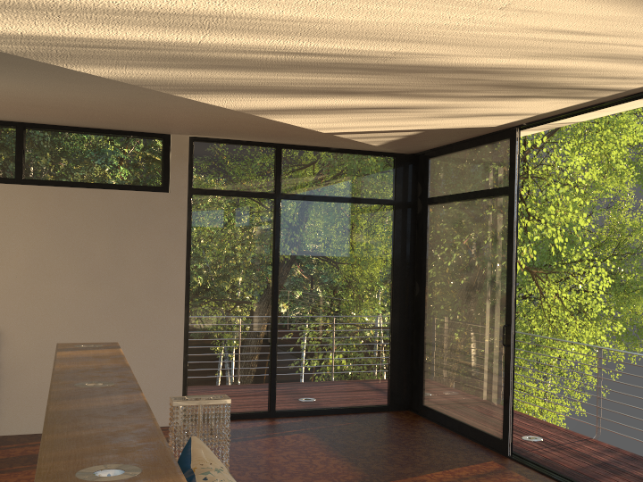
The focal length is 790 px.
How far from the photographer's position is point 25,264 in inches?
258

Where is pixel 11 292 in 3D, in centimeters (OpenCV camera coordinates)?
(-242, 41, 651)

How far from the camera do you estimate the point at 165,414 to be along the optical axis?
6832 millimetres

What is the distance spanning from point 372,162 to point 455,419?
2.53 m

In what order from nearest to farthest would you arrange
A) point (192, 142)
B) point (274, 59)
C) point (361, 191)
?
point (274, 59), point (192, 142), point (361, 191)

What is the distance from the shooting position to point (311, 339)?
732cm

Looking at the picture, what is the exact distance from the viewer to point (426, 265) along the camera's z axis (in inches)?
288

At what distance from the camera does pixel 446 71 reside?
3.09 metres

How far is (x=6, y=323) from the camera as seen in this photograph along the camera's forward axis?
6498 millimetres

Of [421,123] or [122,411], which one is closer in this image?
[122,411]

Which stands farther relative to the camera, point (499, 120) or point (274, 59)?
point (499, 120)

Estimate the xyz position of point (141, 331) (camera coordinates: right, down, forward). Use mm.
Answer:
(-1490, 759, 6785)

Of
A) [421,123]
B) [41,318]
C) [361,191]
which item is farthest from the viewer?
[361,191]

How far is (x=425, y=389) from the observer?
725 cm

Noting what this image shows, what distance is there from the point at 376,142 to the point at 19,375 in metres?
3.37

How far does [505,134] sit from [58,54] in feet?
14.2

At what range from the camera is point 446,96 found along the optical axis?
382 cm

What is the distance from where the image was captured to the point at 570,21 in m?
2.39

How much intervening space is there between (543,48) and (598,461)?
389 cm

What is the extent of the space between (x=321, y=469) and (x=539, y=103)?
9.41 ft

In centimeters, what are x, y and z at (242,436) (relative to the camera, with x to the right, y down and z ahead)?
(-63, 158, 648)

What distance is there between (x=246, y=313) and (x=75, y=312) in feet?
4.65
